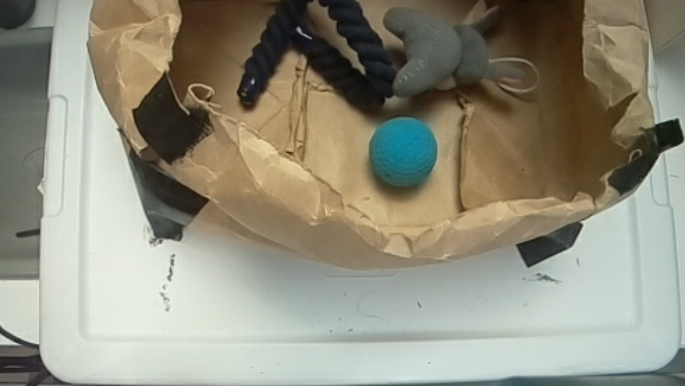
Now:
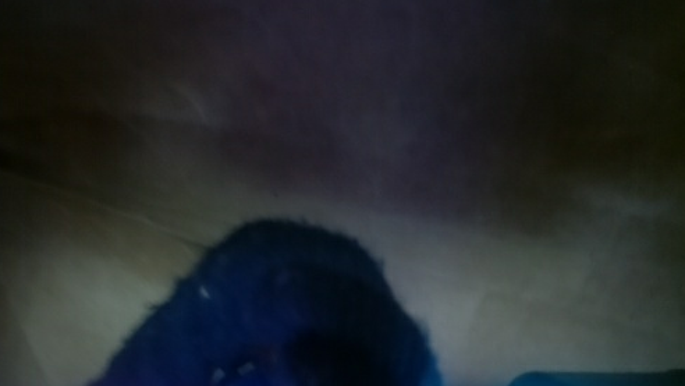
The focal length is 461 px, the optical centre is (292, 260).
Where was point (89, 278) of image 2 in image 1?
[242, 27]
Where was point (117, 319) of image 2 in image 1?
[254, 36]
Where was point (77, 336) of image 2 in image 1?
[243, 44]
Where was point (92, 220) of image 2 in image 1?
[238, 11]
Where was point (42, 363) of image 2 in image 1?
[233, 55]
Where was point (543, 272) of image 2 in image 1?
out of view
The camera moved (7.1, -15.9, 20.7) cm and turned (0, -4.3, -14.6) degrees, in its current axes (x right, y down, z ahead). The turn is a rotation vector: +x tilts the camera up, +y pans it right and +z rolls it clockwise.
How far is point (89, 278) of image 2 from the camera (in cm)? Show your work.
In image 1: (242, 27)
Lens distortion: small
With the camera's turn undone = (242, 27) rotated by (0, 4.3, 14.6) degrees = (337, 26)
Parallax in y = 26 − 278 = -252 px
Pixels from centre = 26 − 260 = -234 px
Depth = (focal length × move down − pixels from centre × move ahead) ÷ parallax = (461 × (-15.9) − (-234) × 20.7) ÷ (-252) = (-7329.9 − (-4843.8)) ÷ (-252) = -2486.1 ÷ (-252) = 9.9 cm
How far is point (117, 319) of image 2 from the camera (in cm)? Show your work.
In image 1: (254, 36)
Lens distortion: small
With the camera's turn undone = (254, 36) rotated by (0, 4.3, 14.6) degrees = (346, 38)
Parallax in y = 38 − 319 = -281 px
Pixels from centre = 38 − 260 = -222 px
Depth = (focal length × move down − pixels from centre × move ahead) ÷ parallax = (461 × (-15.9) − (-222) × 20.7) ÷ (-281) = (-7329.9 − (-4595.4)) ÷ (-281) = -2734.5 ÷ (-281) = 9.7 cm
